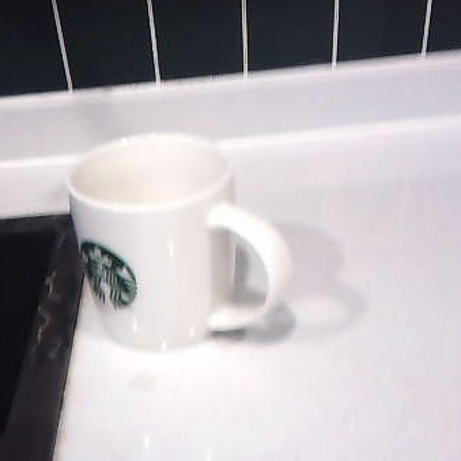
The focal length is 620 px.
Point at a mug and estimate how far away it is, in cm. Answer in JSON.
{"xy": [154, 240], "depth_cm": 28.9}
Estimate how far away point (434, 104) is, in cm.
55.1
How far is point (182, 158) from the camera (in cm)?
34.4
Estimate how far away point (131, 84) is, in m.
0.544
